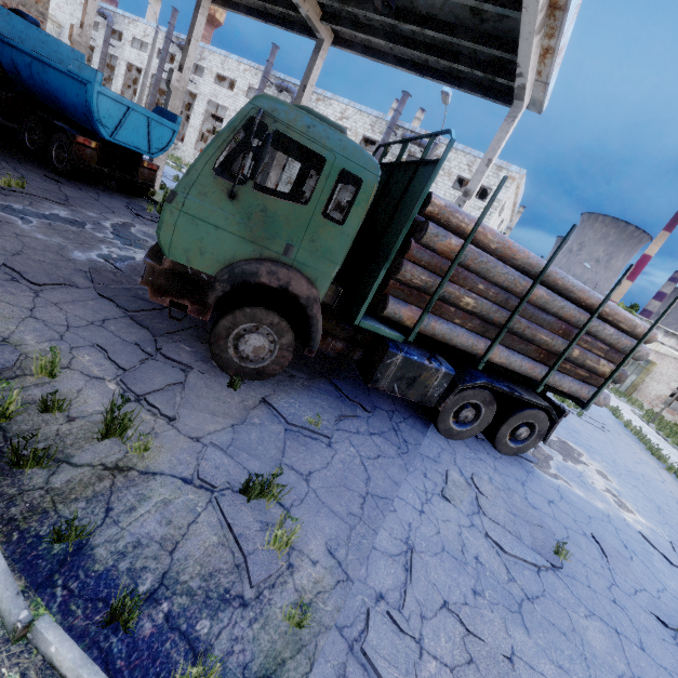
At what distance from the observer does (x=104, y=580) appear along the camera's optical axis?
2.40m

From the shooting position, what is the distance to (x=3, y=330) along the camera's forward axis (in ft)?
13.2

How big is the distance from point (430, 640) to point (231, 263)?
4.56 metres

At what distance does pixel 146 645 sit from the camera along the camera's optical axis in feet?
7.25

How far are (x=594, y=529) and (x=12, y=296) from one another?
10.2 m

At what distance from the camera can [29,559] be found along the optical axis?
2317 mm

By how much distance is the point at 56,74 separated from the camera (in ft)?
33.7

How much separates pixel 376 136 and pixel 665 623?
106ft

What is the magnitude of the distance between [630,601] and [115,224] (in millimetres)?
12971

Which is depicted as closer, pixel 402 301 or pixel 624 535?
pixel 402 301

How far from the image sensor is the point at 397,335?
5.32 metres

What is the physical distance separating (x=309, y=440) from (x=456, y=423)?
3.55 metres

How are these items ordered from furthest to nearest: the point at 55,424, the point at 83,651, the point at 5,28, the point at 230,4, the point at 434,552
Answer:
the point at 230,4 > the point at 5,28 > the point at 434,552 > the point at 55,424 > the point at 83,651

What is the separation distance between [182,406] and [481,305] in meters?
4.57

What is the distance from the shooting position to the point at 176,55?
36658 millimetres

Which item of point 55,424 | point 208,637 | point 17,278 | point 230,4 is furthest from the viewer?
point 230,4

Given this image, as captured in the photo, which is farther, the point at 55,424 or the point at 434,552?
the point at 434,552

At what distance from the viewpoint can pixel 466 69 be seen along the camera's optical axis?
31.8ft

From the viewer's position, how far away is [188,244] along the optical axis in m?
4.35

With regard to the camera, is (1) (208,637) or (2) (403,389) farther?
(2) (403,389)

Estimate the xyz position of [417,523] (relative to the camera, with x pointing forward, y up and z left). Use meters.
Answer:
(4.37, -2.33, -1.00)

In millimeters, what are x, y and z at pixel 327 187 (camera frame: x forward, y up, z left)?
(4397, 1923, 150)

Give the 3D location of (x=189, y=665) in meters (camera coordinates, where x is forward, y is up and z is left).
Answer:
(2.06, -1.95, 0.89)
